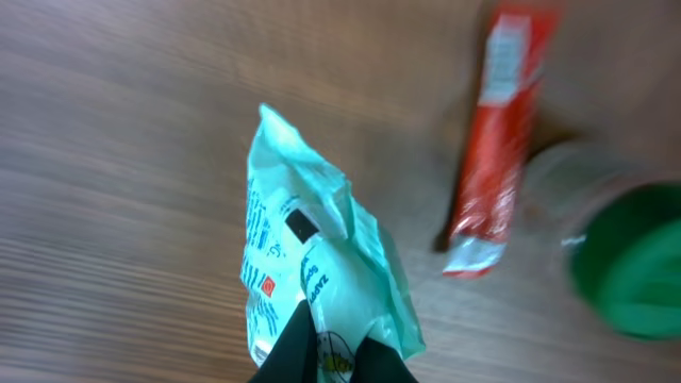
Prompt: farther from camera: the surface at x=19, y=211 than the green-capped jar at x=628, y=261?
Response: yes

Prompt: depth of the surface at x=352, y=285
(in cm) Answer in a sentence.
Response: The depth of the surface at x=352, y=285 is 7.9 centimetres.

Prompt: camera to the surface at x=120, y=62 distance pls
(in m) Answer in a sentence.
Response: The surface at x=120, y=62 has a depth from the camera of 0.169 metres.

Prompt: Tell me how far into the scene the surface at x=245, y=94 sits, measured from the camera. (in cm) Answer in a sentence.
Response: Relative to the camera, the surface at x=245, y=94 sits at a depth of 18.0 centimetres.

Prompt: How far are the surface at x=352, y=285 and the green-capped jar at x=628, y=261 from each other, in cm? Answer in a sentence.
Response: The real-world distance between the surface at x=352, y=285 and the green-capped jar at x=628, y=261 is approximately 13.9 centimetres.

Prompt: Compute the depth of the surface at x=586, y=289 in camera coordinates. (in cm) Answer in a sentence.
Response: Along the camera's viewing axis, the surface at x=586, y=289 is 16.5 centimetres out.

